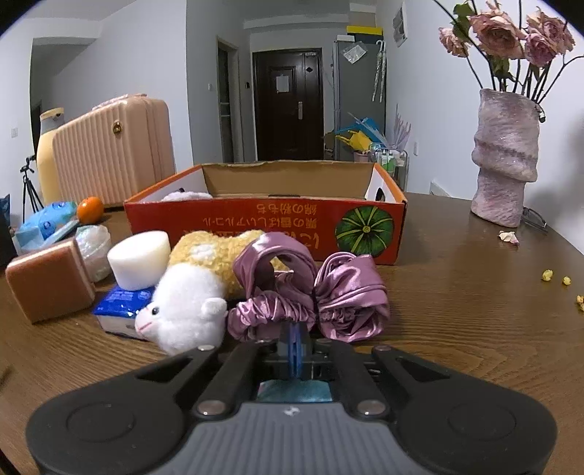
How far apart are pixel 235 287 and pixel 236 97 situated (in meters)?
4.289

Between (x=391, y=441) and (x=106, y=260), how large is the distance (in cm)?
33.5

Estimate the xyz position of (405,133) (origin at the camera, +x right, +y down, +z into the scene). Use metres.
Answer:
(0.873, -1.012, 1.808)

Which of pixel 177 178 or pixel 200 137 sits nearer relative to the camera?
pixel 177 178

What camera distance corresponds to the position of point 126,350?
18.4cm

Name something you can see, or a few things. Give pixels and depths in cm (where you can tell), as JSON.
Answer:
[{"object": "white foam cylinder", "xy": [140, 258], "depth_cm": 20.0}, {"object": "plush sheep", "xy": [189, 303], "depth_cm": 16.3}, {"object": "red cardboard box", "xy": [262, 223], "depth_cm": 27.9}, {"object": "blue packet", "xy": [122, 301], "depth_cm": 19.6}, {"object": "sponge", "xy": [49, 283]}, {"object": "purple satin cap", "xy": [310, 289], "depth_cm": 18.3}]

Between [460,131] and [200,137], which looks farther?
[200,137]

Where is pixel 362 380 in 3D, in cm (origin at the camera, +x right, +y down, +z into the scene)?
(1.9, 3.3, 6.9)

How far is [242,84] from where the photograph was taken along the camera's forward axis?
3.704m

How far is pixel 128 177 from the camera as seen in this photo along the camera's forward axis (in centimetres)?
46.6

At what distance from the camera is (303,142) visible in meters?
4.560

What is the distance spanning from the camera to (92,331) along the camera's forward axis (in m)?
0.198

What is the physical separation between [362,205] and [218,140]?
347.4 centimetres

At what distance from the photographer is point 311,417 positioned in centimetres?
5.3

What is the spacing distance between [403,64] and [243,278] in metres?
2.322

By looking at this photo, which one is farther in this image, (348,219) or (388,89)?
(388,89)

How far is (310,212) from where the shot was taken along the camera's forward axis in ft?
0.869

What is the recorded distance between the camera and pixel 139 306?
0.192 m
